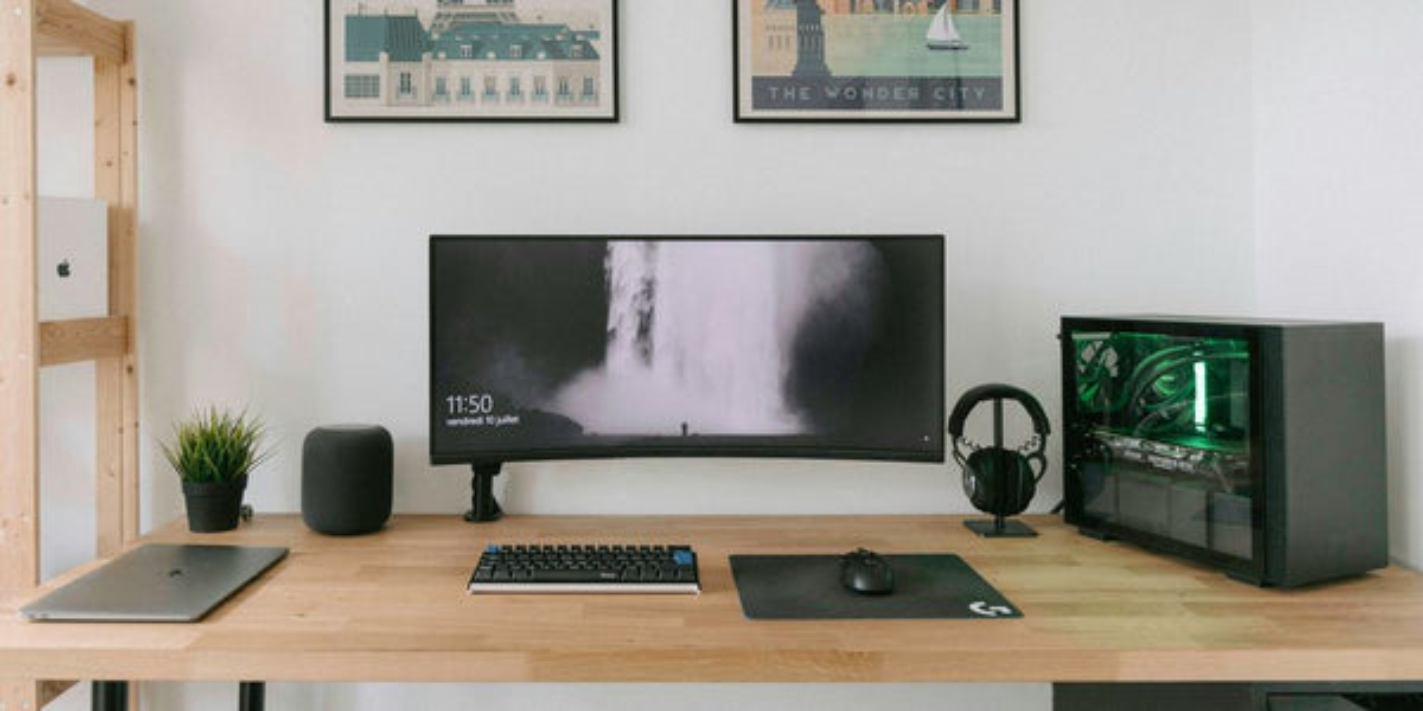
Q1. How long is the mechanical keyboard, measured along its longest visible side?
A1. Approx. 1.0 feet.

Q2. Can you estimate how long the headphone stand at (x=999, y=520) is?
A2. Approx. 0.7 feet.

Q3. bigger one? the ultrawide curved monitor vs the over-ear headphone
A3. The ultrawide curved monitor.

Q4. I need to know which of the headphone stand at (x=999, y=520) and the mechanical keyboard is farther from the camera.
A4. The headphone stand.

Q5. What does the over-ear headphone measure across?
A5. Approx. 0.5 feet.

Q6. What is the longest dimension of the silver laptop at (x=157, y=584)?
A6. Approx. 1.1 feet.

